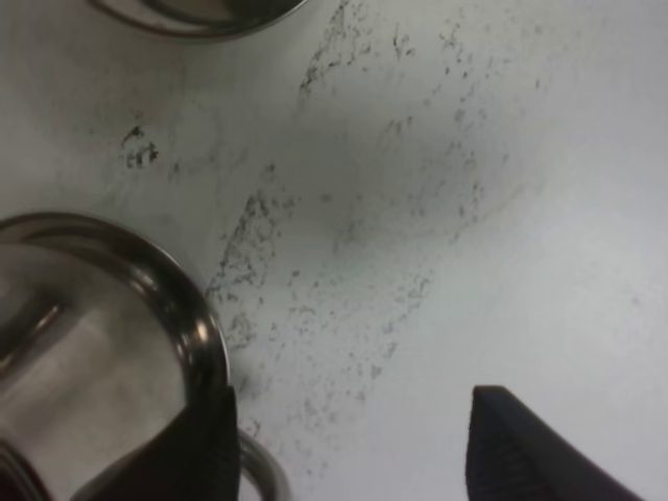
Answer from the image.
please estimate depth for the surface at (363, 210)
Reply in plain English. Around 17.9 cm.
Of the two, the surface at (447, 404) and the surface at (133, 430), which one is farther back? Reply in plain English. The farther one is the surface at (447, 404).
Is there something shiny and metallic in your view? Yes, there is.
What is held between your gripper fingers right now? Nothing is held between my gripper fingers; they are open with only the pale surface visible between them.
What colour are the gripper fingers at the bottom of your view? The gripper fingers are black.
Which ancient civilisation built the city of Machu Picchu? Machu Picchu was built by the Inca.
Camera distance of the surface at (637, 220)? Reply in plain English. Approximately 17.3 cm.
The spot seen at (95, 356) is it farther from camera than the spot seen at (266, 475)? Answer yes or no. No
